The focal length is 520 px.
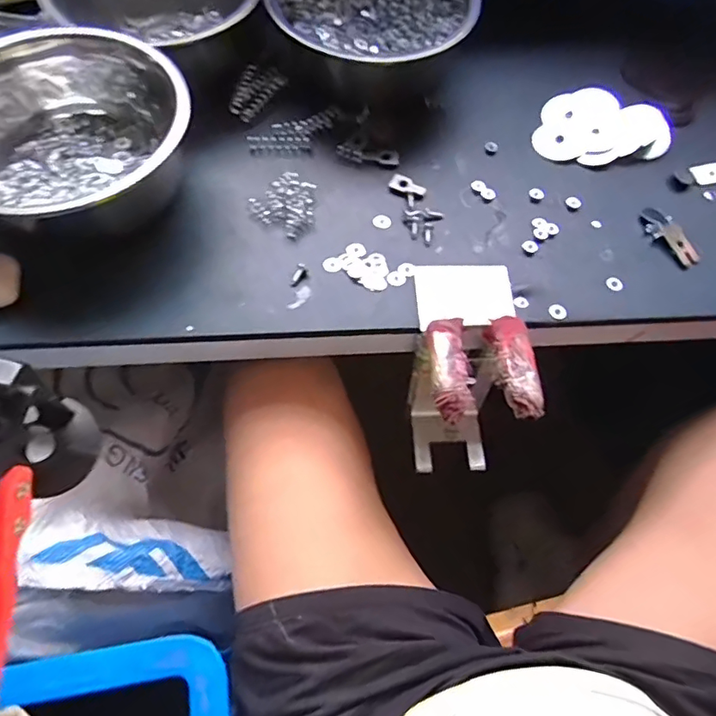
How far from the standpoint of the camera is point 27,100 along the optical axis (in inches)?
15.47

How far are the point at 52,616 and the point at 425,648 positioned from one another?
351 mm

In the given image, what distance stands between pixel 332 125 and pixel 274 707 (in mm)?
475

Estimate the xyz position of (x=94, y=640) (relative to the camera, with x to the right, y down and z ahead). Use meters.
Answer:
(-0.251, 0.271, 0.515)

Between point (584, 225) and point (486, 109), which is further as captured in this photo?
point (486, 109)

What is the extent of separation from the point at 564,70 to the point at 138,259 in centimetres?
44.5

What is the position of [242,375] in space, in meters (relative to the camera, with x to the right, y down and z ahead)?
(-0.100, 0.015, 0.465)

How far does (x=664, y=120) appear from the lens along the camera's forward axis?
1.552 ft

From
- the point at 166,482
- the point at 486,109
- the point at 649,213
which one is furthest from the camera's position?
the point at 166,482

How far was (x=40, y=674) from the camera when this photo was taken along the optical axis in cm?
36.1

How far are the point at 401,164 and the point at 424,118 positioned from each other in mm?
63

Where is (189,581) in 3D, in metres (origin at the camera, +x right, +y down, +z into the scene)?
(-0.146, 0.195, 0.464)

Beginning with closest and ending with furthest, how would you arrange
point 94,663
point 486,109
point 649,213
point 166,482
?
point 94,663 < point 649,213 < point 486,109 < point 166,482

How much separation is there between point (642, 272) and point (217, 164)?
375 mm

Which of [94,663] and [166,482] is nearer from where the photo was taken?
[94,663]

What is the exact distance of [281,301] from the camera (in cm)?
41.3

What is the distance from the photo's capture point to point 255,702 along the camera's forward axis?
0.387 metres

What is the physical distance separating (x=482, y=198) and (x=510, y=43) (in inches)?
7.58

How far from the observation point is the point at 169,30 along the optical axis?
1.764ft

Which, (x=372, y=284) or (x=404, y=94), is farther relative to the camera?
(x=404, y=94)

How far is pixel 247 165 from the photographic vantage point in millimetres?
469

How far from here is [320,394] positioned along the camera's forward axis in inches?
17.90

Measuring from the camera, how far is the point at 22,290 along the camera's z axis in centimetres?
41.1
